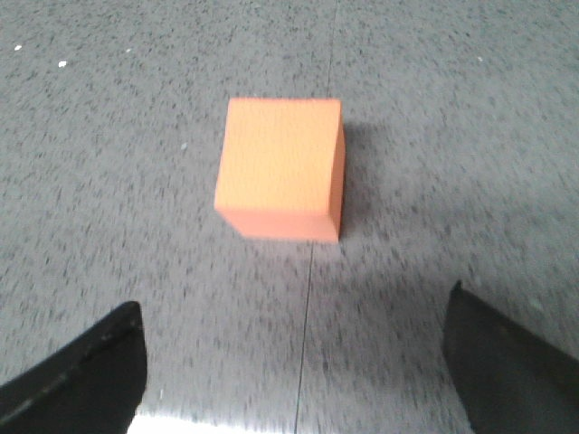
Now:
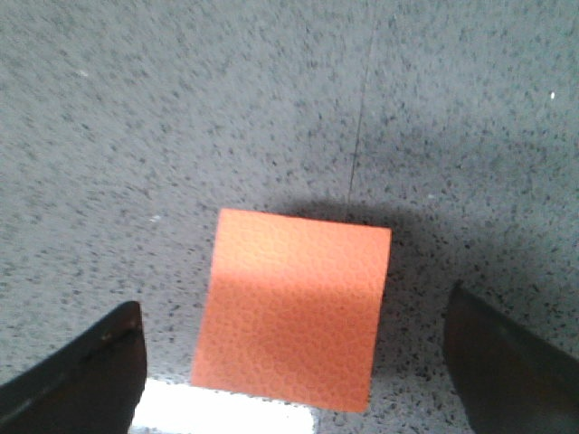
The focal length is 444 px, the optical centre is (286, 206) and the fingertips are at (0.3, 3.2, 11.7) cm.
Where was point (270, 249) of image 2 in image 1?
[263, 119]
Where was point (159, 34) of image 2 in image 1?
[182, 19]
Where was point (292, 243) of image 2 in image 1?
[277, 115]
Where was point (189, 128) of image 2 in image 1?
[207, 81]
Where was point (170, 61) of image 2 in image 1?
[191, 36]
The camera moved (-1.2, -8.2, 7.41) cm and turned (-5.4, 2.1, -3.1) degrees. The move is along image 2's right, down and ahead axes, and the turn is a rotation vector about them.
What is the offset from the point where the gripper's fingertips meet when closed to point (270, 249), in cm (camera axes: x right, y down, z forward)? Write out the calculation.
Same point in image 1: (263, 119)
Lens distortion: small
With the camera's turn undone = (263, 119) rotated by (5.4, -2.1, 3.1) degrees = (252, 73)
Disparity in y = 73 - 249 = -176 px
Pixels from centre = 73 - 206 = -133 px
Depth = (focal length * move down - pixels from centre * move ahead) / disparity = (444 * (-8.2) - (-133) * 7.41) / (-176) = (-3640.8 - (-985.53)) / (-176) = -2655.27 / (-176) = 15.1 cm
Right of the camera = (x - centre x) * depth / focal length = (270 - 286) * 15.1 / 444 = -0.5 cm
Down from the camera = (y - centre y) * depth / focal length = (249 - 206) * 15.1 / 444 = 1.5 cm
From the fingertips = (right, down, depth) - fingertips = (-0.5, 1.5, 15.1) - (0.3, 3.2, 11.7) = (-0.8, -1.7, 3.4) cm
Between the fingers? no
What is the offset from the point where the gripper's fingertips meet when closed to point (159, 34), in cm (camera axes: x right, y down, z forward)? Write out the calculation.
Same point in image 1: (182, 19)
Lens distortion: small
With the camera's turn undone = (182, 19) rotated by (5.4, -2.1, 3.1) degrees = (171, -41)
Disparity in y = -41 - 34 = -75 px
Pixels from centre = -41 - 206 = -247 px
Depth = (focal length * move down - pixels from centre * move ahead) / disparity = (444 * (-8.2) - (-247) * 7.41) / (-75) = (-3640.8 - (-1830.27)) / (-75) = -1810.53 / (-75) = 24.1 cm
Right of the camera ~ -6.8 cm
Down from the camera ~ -9.2 cm
From the fingertips = (right, down, depth) - fingertips = (-6.8, -9.2, 24.1) - (0.3, 3.2, 11.7) = (-7.1, -12.4, 12.4) cm
Between the fingers? no
